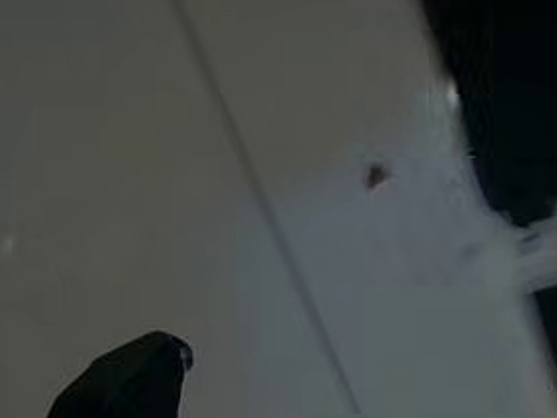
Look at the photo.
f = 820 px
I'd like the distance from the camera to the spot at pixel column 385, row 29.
62.1cm
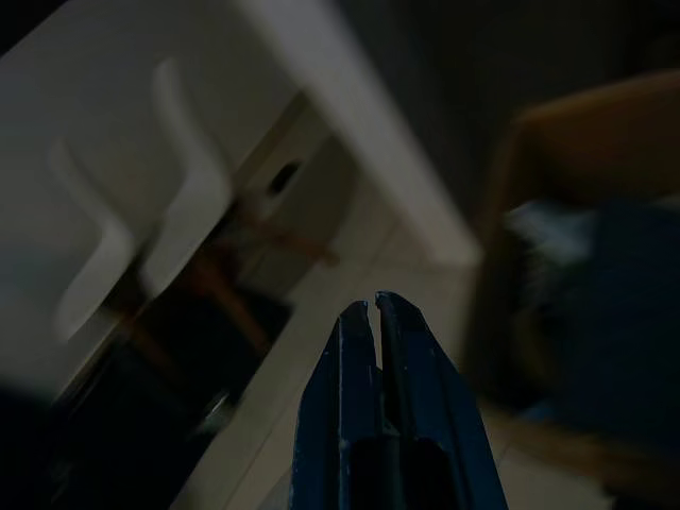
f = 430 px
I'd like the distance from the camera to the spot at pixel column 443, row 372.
7.7cm
